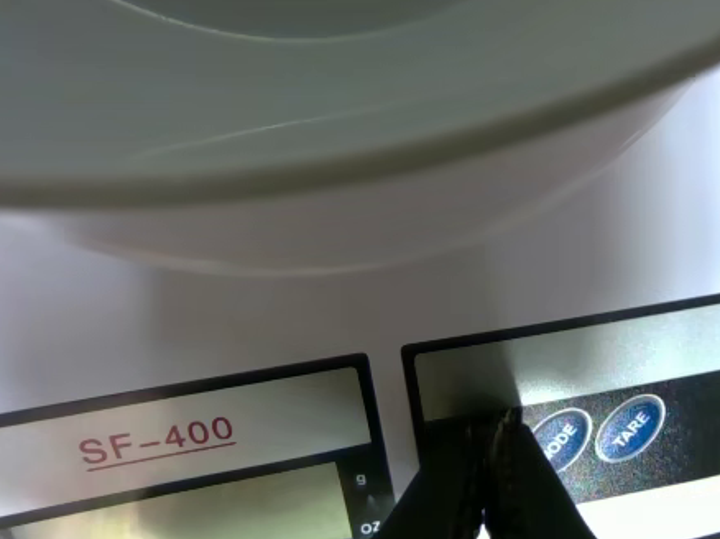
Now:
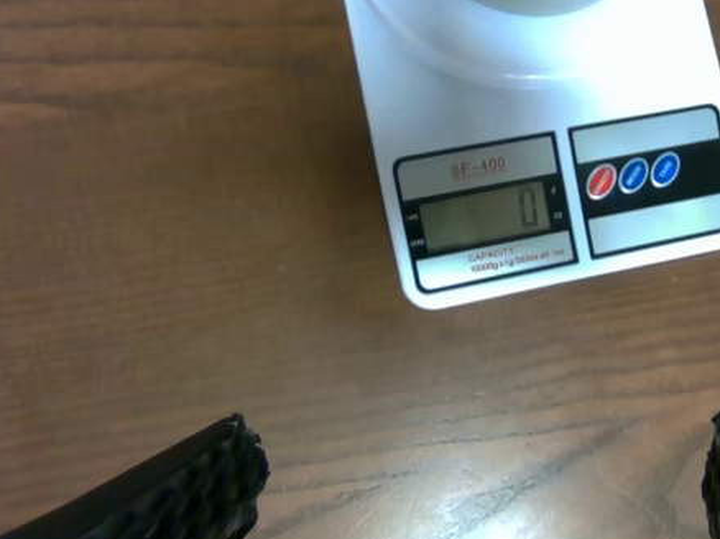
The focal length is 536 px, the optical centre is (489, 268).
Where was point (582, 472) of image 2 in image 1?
out of view
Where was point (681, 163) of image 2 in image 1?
[669, 415]
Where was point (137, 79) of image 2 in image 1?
out of view
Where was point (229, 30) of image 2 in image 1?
out of view
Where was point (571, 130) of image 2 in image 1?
[411, 353]
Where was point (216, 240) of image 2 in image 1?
out of view
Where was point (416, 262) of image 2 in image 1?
out of view
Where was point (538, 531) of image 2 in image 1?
out of view
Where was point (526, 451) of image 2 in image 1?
out of view
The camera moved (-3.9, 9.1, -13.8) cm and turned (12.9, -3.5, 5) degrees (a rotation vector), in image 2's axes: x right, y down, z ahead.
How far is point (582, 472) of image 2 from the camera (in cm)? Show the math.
Same point in image 1: out of view, so can't triangulate
Depth by eye: about 23.1 cm
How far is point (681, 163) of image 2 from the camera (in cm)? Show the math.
Same point in image 1: (669, 415)
Lens distortion: small
Without the rotation = (669, 415) rotated by (-12.9, 3.5, -5) degrees = (744, 541)
Disparity in y = 541 - 163 = 378 px
Pixels from centre = 541 - 268 = 273 px
Depth = (focal length * move down - pixels from centre * move ahead) / disparity = (536 * 9.1 - 273 * (-13.8)) / 378 = (4877.6 - (-3767.4)) / 378 = 8645 / 378 = 22.9 cm
